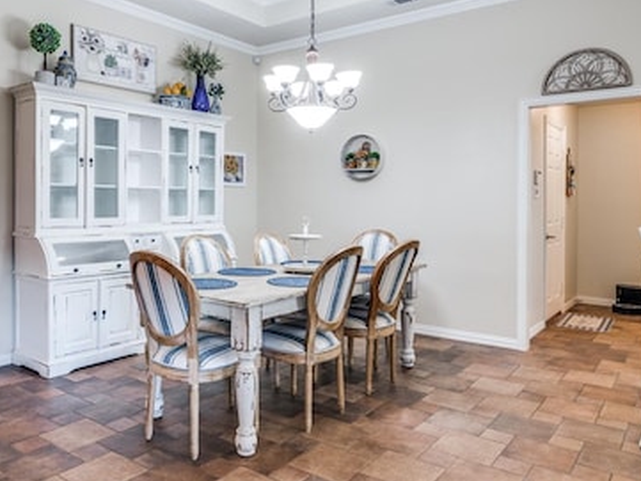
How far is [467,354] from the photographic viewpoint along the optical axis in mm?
4501

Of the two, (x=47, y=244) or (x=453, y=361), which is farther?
(x=453, y=361)

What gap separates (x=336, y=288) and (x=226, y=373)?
73 centimetres

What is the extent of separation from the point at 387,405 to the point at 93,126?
110 inches

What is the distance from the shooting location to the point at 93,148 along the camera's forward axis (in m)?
3.87

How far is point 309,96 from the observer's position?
142 inches

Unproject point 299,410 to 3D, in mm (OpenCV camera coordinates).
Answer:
(-135, 970, 3224)

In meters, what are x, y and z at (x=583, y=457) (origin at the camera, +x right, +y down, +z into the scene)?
(1.22, 1.01, 2.80)

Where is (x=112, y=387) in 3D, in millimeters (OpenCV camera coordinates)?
(-1334, 938, 3462)

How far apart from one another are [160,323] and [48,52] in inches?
93.4

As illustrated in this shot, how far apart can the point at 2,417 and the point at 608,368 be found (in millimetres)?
3993

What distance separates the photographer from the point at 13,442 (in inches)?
104

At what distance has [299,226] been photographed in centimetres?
575

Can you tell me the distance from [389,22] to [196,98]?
1894mm

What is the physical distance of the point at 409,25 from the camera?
4931 mm

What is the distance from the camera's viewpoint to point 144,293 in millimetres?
2576

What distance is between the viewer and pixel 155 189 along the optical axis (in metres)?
4.51

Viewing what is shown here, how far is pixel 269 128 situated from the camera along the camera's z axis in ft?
19.2

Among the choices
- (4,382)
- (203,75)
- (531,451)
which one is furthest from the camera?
(203,75)

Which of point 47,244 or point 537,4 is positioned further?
point 537,4

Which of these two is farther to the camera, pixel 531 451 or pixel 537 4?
pixel 537 4

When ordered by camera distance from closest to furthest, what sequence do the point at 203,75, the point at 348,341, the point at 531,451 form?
the point at 531,451, the point at 348,341, the point at 203,75

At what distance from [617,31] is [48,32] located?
4069 millimetres
